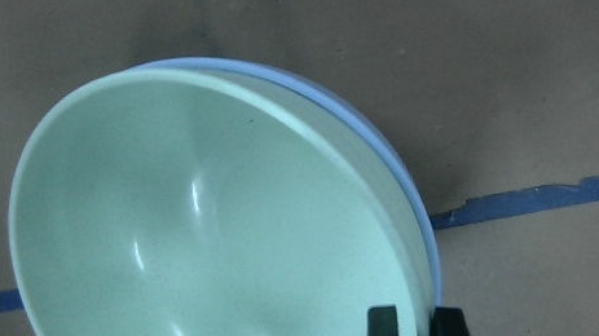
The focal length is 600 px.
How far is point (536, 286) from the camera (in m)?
0.233
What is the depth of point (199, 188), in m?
0.220
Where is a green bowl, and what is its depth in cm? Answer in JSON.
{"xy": [198, 257], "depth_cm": 22.5}
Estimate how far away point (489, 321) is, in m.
0.239
